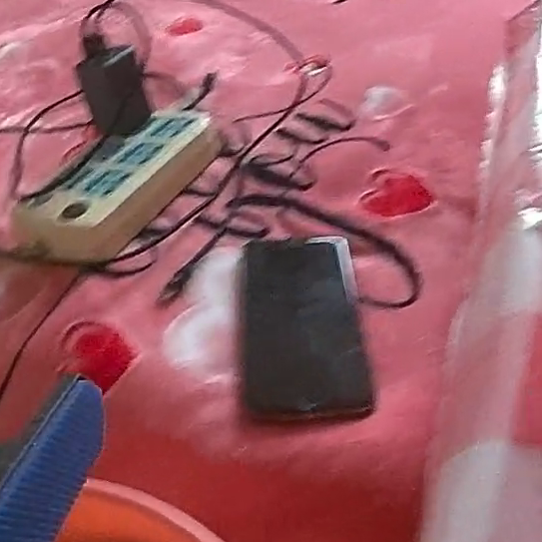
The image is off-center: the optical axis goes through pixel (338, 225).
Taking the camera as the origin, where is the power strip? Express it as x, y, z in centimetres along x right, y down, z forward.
(-16.4, 0.5, 38.1)
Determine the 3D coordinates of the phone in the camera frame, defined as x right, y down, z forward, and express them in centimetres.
(-1.4, 8.1, 30.8)
